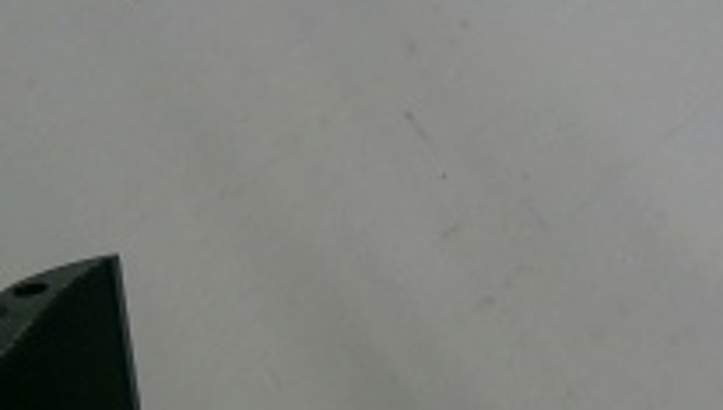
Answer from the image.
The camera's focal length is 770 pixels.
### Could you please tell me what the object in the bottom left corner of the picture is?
It appears to be part of the gripper, seen as a dark, angular piece with a hole in it.

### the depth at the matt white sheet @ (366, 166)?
27.0 cm

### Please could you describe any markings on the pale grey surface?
It has a few faint dark specks, smudges and scratch-like marks.

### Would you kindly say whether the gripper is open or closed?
That can't be told from this photo, as too little of the gripper is in view.

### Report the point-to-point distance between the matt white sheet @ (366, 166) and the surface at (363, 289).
4.4 cm

